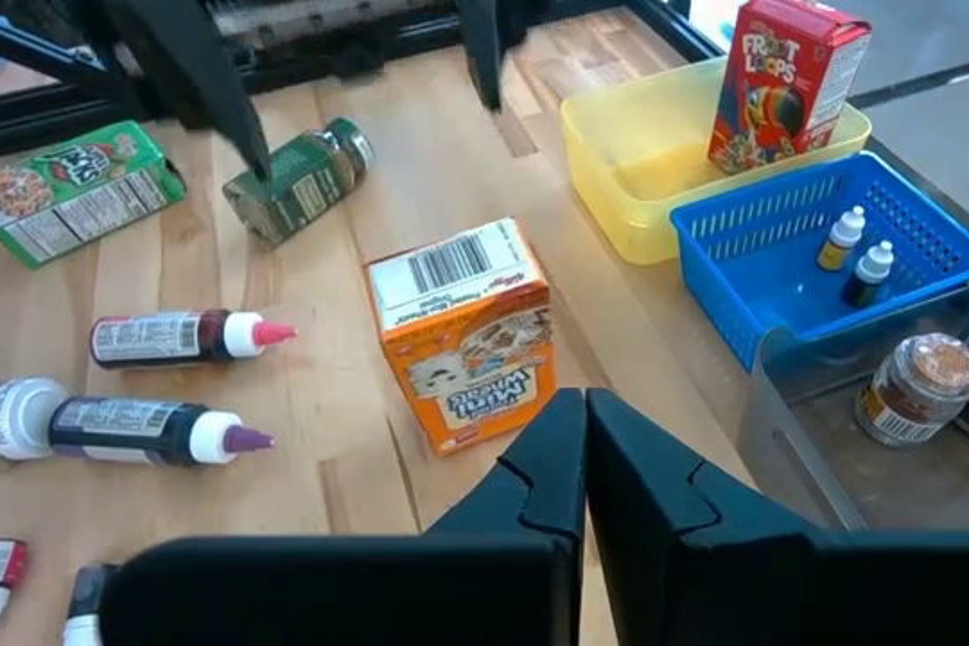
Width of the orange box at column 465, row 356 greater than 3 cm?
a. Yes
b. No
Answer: a.
